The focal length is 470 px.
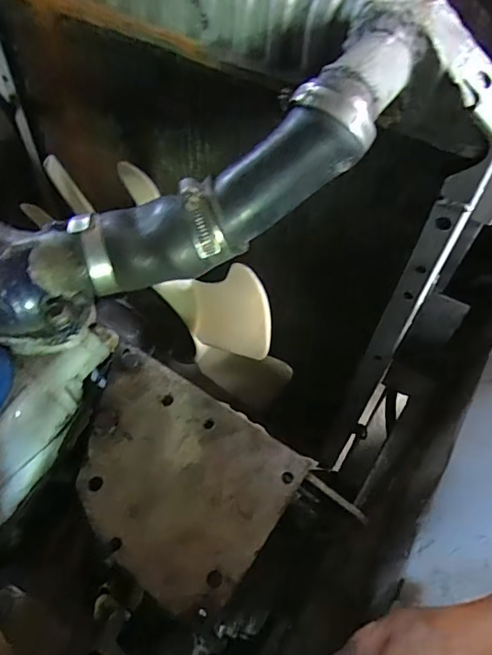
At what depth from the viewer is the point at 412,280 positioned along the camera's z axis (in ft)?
1.412

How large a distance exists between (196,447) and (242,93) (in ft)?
1.006

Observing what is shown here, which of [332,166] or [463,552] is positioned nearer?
[332,166]

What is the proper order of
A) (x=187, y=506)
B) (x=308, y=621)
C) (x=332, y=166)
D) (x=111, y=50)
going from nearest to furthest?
(x=332, y=166)
(x=187, y=506)
(x=111, y=50)
(x=308, y=621)

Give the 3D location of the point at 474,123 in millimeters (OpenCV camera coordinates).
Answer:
(157, -141, 320)

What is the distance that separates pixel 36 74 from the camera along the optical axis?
56.4cm

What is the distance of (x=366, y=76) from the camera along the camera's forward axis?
0.290 m

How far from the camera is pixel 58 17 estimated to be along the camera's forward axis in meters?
0.477

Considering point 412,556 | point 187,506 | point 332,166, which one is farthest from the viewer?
point 412,556

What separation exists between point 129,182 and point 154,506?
29.6 cm

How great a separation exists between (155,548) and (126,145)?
43.1 centimetres

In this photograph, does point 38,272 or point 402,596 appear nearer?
point 38,272

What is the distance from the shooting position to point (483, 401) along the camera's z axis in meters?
0.479

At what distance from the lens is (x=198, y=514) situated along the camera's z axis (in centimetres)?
35.5

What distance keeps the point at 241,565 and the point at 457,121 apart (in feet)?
1.142

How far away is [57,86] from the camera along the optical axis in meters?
0.555

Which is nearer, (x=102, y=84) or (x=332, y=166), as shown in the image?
(x=332, y=166)

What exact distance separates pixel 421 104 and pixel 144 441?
331mm

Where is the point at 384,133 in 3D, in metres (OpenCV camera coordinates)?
(0.106, -0.148, 0.355)

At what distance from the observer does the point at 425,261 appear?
413mm

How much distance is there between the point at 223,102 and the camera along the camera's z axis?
16.85 inches

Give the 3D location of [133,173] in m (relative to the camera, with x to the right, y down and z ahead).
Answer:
(-0.106, -0.146, 0.441)

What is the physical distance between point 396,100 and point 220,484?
12.32 inches
